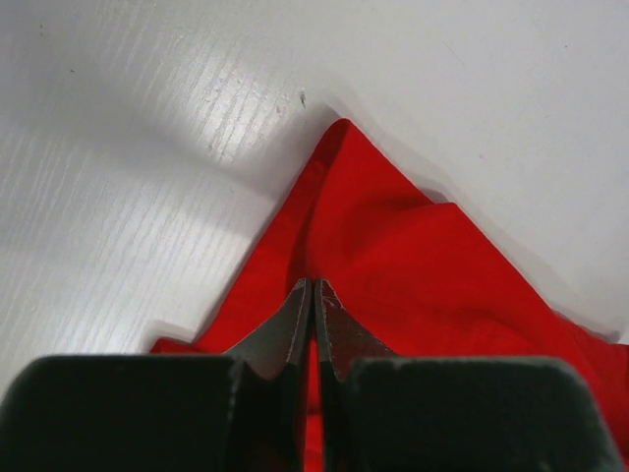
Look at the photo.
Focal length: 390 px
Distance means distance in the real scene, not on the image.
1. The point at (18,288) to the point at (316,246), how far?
6 in
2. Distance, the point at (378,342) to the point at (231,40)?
6 in
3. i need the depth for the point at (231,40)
6 in
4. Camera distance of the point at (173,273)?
8 in
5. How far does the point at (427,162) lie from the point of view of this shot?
9 in
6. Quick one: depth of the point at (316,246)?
8 in
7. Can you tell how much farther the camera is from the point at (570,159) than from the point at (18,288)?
4 in
